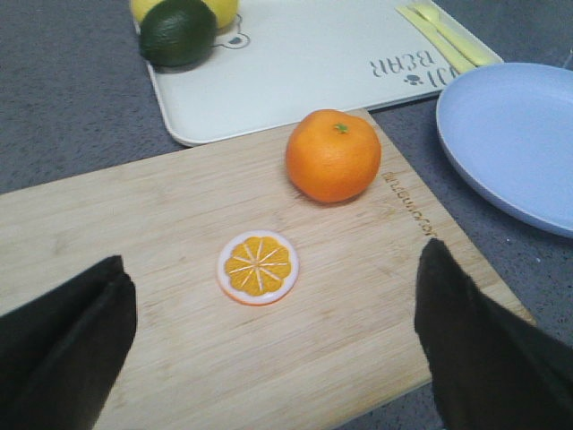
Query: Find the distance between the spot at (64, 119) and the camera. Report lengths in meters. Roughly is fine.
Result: Roughly 0.42 m.
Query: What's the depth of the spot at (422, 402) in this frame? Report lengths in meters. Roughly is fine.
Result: Roughly 0.27 m.
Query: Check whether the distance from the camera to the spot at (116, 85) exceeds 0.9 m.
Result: Nope.
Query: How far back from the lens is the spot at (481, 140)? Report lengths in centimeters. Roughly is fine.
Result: Roughly 42 cm.
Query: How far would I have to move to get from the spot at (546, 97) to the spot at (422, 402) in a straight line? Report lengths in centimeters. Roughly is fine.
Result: Roughly 35 cm.
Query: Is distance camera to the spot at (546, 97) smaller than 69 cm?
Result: Yep.
